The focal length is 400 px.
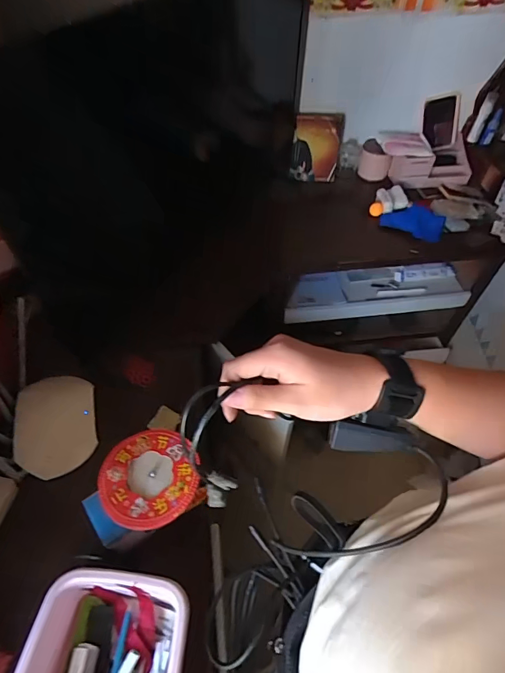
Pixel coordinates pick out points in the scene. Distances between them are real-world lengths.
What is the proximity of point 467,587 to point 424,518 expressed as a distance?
9.6 centimetres

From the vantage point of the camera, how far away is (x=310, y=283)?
4.150 ft

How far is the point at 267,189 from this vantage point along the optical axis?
51.01 inches

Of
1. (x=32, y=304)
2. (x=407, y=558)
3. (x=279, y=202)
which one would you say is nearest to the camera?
(x=407, y=558)

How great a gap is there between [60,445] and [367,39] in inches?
48.37

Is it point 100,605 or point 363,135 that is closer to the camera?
point 100,605

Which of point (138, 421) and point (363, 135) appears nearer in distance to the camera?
point (138, 421)

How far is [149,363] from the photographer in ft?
2.818

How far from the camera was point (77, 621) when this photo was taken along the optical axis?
1.750 ft

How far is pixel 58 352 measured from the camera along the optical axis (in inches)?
30.59

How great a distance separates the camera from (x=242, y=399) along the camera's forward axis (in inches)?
12.14

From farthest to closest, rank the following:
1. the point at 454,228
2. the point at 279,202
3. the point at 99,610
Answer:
the point at 279,202 > the point at 454,228 > the point at 99,610

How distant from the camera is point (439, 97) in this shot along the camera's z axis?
124.5 cm

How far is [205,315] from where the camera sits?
1.204m

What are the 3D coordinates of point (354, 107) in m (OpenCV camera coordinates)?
(0.324, -0.725, 1.261)

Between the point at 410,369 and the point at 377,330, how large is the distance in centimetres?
111.3

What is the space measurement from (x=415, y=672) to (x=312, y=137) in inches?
50.02

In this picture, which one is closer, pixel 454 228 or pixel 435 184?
pixel 454 228

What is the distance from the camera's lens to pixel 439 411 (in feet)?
1.080

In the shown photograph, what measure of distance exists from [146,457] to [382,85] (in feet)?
4.047

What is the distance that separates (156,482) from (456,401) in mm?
468

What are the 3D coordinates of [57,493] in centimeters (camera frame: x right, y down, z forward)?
(-41.0, 33.2, 84.0)

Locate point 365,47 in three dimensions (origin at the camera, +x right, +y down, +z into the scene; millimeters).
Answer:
(305, -780, 1076)
